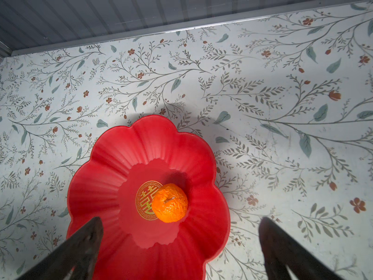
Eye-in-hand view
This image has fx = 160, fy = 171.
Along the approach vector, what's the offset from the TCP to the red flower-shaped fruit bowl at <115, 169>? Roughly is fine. About 171 millimetres.
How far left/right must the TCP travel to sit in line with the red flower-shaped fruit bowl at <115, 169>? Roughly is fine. 118 millimetres left.
